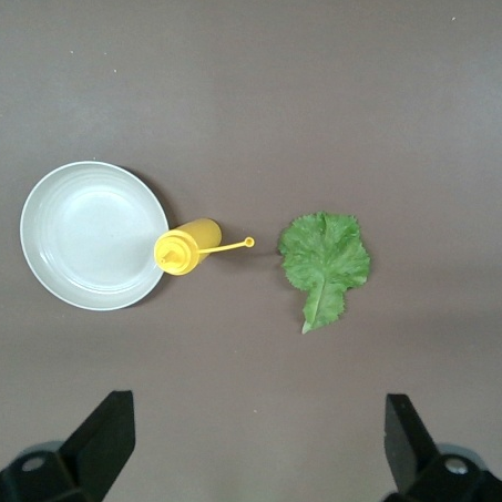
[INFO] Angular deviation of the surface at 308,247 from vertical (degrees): 83
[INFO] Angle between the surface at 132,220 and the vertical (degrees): 86
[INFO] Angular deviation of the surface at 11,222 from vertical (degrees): 90
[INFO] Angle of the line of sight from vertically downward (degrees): 12
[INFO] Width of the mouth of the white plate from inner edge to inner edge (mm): 180
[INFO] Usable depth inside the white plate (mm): 20
